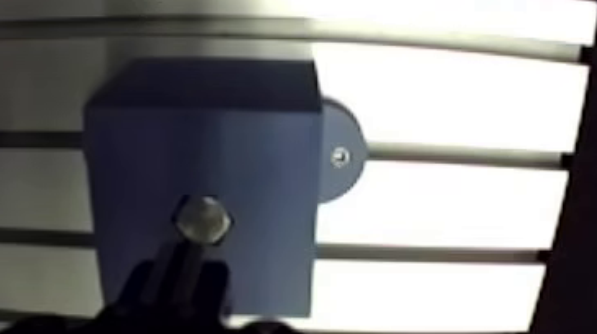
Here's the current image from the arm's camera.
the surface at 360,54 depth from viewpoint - 25.0 cm.
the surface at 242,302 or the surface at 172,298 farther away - The surface at 242,302.
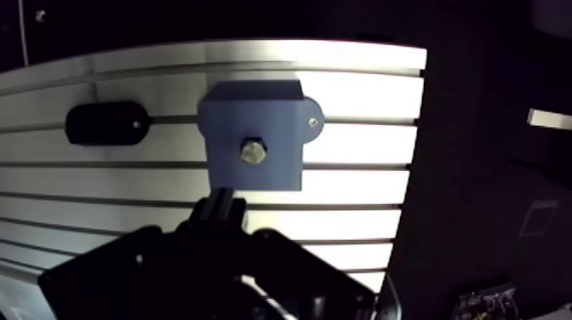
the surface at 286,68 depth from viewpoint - 28.7 cm.
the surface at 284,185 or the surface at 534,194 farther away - The surface at 534,194.
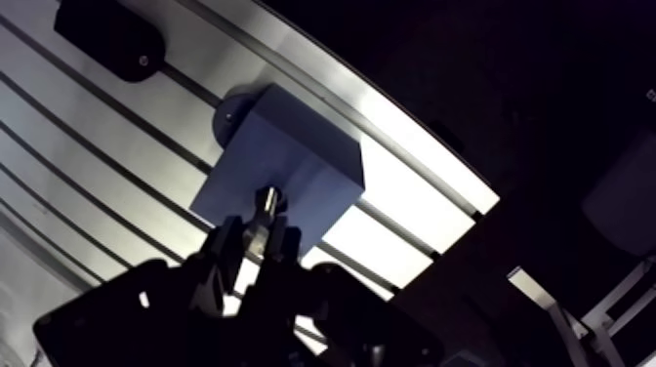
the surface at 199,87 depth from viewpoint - 25.4 cm.
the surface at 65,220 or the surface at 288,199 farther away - The surface at 65,220.
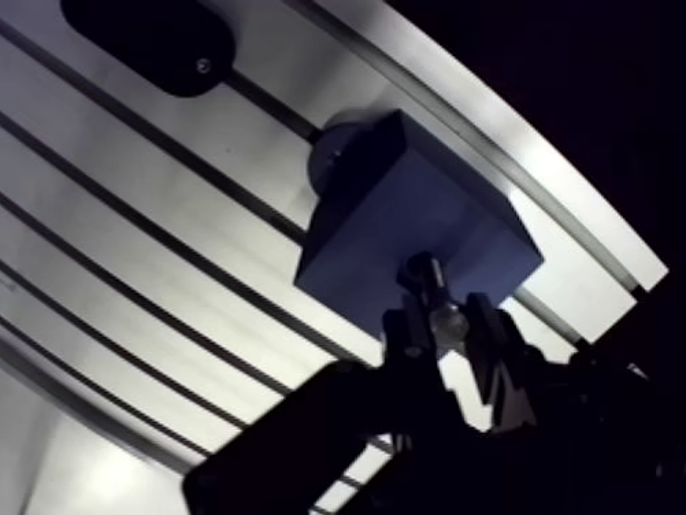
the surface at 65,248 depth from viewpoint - 30.1 cm.
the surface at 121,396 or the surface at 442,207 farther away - The surface at 121,396.
